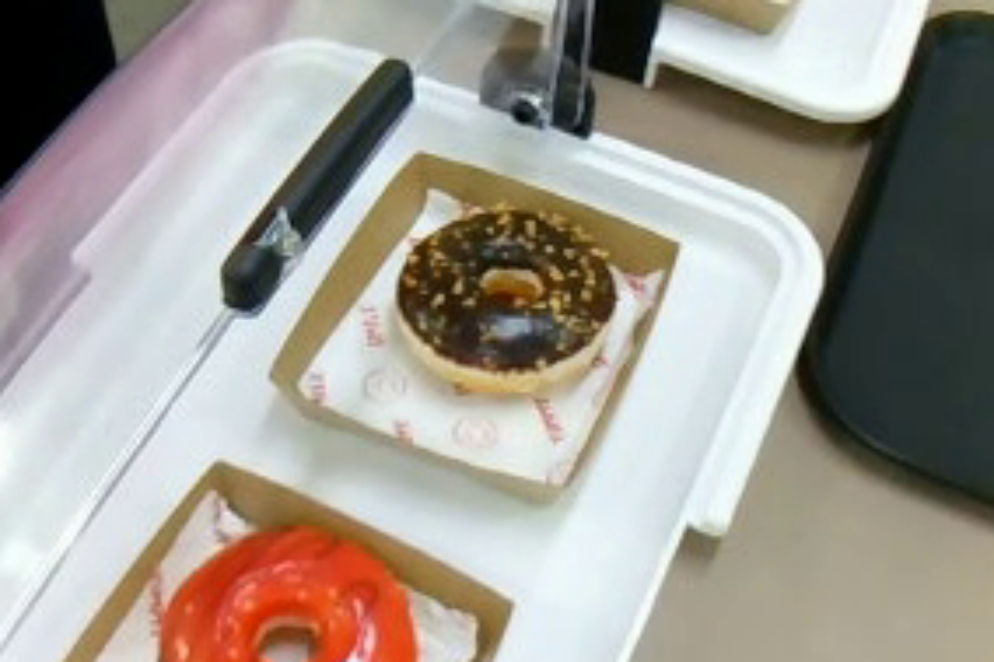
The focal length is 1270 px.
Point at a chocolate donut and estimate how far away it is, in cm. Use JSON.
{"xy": [509, 288], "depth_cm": 53.4}
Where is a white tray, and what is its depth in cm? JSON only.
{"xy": [834, 61], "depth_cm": 66.4}
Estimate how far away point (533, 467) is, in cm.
51.4
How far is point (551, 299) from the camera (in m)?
0.531
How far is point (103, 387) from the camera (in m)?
0.314
